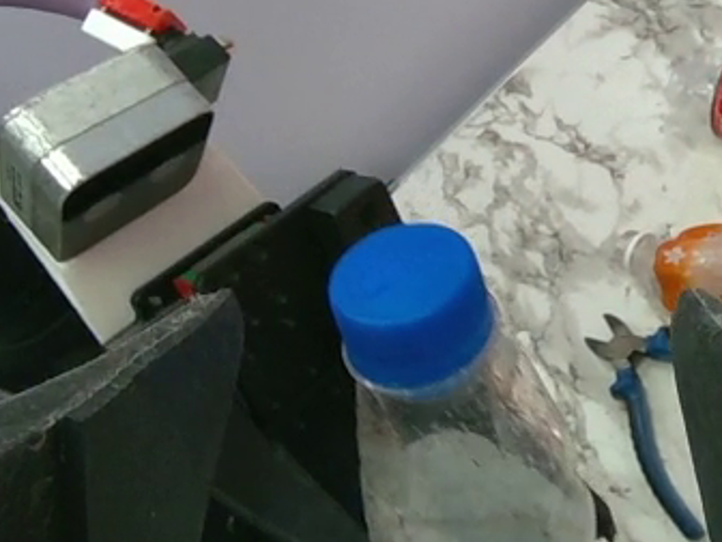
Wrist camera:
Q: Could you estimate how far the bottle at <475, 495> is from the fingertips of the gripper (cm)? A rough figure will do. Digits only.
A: 5
